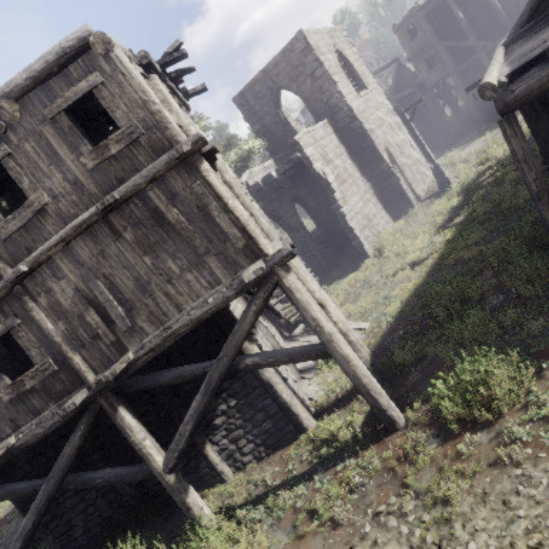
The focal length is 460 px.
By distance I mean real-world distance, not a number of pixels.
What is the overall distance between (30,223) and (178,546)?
7.49 meters

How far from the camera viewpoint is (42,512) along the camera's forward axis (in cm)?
1013

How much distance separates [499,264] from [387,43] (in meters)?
73.5

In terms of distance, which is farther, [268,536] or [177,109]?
[177,109]

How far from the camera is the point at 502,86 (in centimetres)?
1020

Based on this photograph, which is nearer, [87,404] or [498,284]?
[87,404]

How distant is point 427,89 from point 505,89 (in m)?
30.3

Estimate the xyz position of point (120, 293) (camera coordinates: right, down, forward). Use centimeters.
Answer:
(-319, 37, 954)

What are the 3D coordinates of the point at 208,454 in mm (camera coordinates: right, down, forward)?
(-1738, 4755, 12163)

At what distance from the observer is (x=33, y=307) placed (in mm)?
9568

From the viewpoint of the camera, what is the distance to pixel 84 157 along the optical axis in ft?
30.0

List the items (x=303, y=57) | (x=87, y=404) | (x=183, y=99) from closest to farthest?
1. (x=87, y=404)
2. (x=183, y=99)
3. (x=303, y=57)

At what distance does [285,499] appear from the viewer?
993cm

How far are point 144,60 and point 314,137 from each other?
13.7 metres

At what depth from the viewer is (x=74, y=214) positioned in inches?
369

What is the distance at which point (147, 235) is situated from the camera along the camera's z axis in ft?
30.9

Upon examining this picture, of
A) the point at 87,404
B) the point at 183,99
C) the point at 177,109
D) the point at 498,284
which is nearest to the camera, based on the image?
the point at 87,404

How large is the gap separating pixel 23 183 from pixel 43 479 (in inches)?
256

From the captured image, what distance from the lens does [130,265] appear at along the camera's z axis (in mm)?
9467

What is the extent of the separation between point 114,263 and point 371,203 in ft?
59.0

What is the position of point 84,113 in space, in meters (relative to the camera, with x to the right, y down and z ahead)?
(-4.57, -3.90, 11.07)

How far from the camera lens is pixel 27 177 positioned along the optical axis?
9310 mm

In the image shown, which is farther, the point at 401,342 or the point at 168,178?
the point at 401,342
